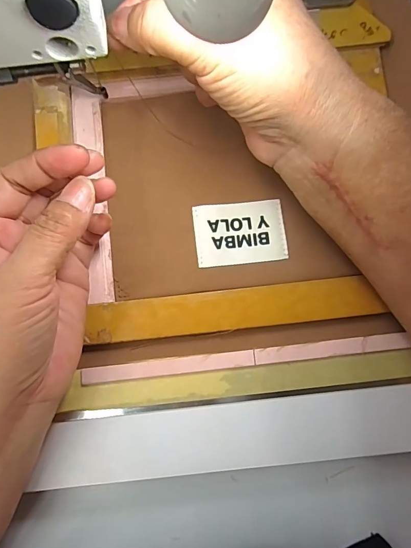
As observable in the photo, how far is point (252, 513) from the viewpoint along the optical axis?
23.1cm

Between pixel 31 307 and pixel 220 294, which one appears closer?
pixel 31 307

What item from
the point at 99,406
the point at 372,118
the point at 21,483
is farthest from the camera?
the point at 99,406

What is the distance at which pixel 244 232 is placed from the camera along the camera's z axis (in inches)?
9.12

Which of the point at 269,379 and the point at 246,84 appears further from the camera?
the point at 269,379

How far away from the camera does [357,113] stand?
0.15 metres

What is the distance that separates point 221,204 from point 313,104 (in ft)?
0.31

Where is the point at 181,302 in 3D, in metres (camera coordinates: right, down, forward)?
(-0.015, 0.018, 0.221)

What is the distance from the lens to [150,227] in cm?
23.3

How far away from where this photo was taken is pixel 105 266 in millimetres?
227

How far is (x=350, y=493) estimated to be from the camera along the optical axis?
23.1cm

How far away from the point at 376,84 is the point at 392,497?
0.28 meters

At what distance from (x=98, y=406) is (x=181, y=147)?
0.18 metres

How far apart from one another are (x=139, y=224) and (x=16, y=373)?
117 mm

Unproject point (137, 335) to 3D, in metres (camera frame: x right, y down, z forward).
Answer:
(-0.042, 0.039, 0.219)

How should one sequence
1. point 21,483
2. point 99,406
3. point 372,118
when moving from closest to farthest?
1. point 372,118
2. point 21,483
3. point 99,406

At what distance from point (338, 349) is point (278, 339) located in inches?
1.56

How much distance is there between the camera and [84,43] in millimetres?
154

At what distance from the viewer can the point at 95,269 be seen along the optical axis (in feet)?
0.73

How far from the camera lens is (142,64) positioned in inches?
9.34

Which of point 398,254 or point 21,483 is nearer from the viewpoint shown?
point 398,254

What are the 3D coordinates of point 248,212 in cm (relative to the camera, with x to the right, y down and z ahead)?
(2.9, -4.1, 23.3)

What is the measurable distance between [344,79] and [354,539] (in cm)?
26.8
